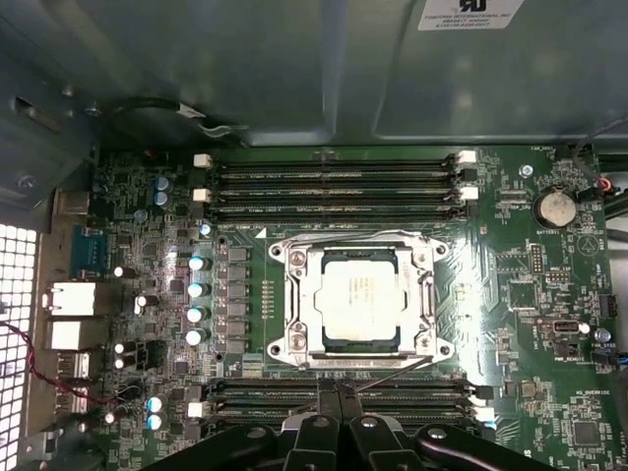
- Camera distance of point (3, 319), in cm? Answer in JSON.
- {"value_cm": 17.4}
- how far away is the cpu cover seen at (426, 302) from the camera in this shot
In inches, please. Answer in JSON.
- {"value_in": 8.4}
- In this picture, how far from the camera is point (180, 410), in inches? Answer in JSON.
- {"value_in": 8.4}
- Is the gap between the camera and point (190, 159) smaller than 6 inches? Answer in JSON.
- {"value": false}
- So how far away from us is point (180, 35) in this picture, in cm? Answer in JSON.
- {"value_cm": 13.8}
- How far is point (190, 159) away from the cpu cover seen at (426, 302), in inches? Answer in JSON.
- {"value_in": 6.4}
